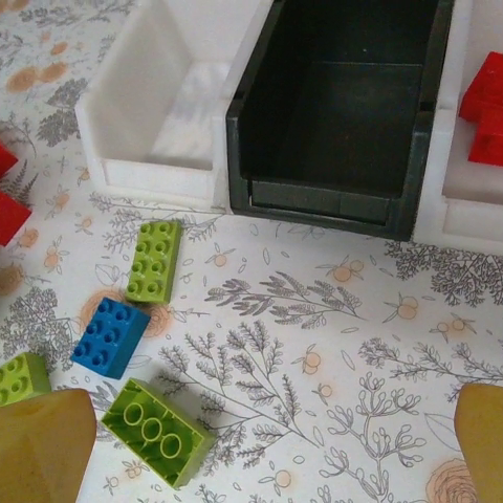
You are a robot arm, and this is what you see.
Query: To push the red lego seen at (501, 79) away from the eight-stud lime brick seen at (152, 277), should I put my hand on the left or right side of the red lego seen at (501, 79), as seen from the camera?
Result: left
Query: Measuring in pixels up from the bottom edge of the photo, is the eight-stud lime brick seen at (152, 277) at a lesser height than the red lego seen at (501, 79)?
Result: yes
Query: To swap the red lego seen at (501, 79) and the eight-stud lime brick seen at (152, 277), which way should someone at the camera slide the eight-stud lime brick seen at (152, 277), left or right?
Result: right
